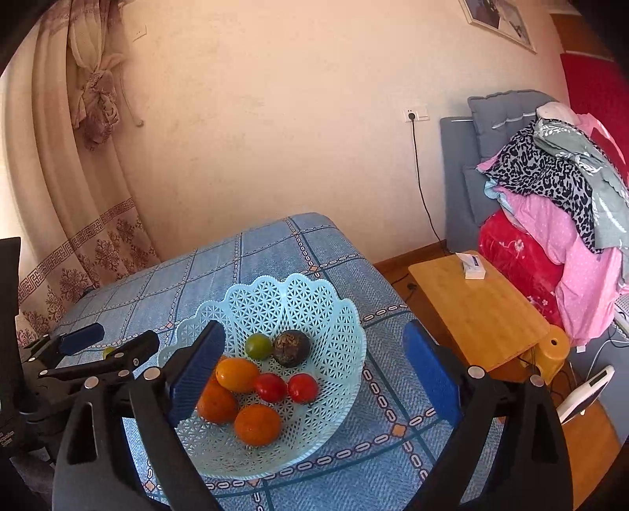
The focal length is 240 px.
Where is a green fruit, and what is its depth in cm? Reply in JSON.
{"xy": [258, 346], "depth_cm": 23.1}
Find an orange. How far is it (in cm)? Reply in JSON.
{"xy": [258, 423], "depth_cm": 15.0}
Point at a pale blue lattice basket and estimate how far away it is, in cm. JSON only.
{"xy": [267, 306], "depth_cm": 27.7}
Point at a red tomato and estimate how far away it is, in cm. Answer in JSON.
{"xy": [302, 385], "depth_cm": 18.1}
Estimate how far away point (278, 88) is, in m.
0.911
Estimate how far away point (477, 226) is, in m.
1.120
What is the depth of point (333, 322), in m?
0.223
